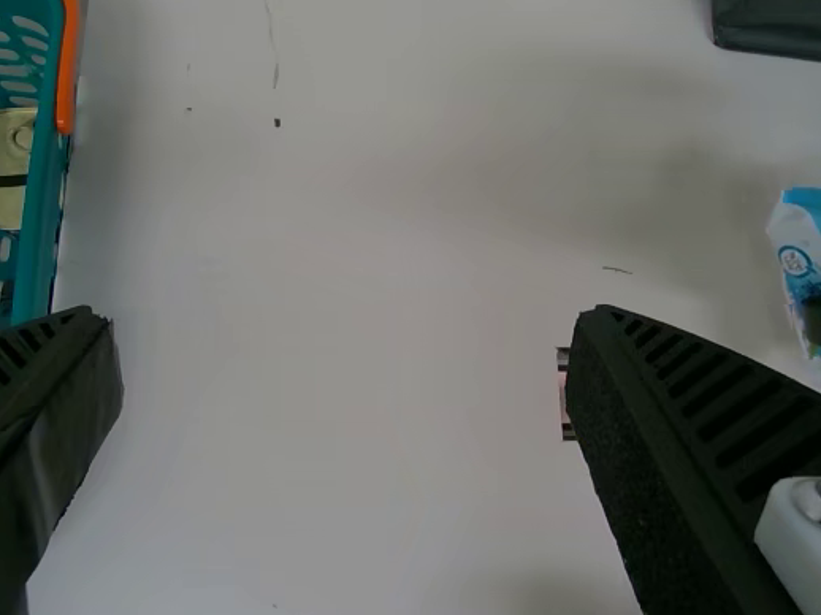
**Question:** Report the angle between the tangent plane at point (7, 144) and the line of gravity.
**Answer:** 80°

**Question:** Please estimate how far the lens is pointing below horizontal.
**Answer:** 73°

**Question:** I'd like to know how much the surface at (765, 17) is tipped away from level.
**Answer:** 67°

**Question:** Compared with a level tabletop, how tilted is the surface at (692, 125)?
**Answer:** 0°

